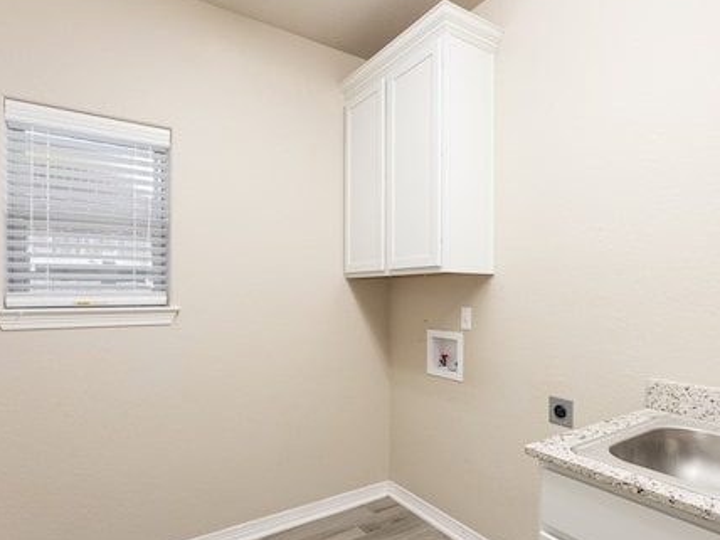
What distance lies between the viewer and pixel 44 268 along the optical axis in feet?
7.00

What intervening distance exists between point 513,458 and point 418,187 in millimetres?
1352

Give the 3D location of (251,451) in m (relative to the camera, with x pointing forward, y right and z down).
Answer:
(2.45, -0.56, 0.98)

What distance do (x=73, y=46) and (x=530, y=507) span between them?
286cm

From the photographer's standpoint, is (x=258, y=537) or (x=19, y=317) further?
(x=258, y=537)

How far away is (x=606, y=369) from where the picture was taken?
5.16 feet

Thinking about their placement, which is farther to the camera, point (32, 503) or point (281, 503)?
point (281, 503)

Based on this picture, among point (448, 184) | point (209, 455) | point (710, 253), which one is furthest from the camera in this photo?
point (209, 455)

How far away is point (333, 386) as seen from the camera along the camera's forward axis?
269cm

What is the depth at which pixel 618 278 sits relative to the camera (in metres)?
1.54

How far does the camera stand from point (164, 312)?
7.43ft

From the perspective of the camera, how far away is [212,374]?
2375 millimetres

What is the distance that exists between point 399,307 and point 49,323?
1.70 m

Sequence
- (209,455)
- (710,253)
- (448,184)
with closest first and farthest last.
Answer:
1. (710,253)
2. (448,184)
3. (209,455)

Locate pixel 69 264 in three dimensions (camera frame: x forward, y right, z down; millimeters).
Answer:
(2174, -1251, -15)

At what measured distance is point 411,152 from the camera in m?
2.17

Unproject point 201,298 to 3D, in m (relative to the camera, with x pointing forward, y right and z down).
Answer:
(2.36, -0.77, 0.15)

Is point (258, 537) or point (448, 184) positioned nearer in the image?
point (448, 184)

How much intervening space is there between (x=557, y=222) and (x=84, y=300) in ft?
6.92

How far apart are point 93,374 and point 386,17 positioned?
226 centimetres

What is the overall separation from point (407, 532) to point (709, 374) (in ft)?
5.76

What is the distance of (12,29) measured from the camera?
2.08m

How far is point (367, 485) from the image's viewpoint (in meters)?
2.76
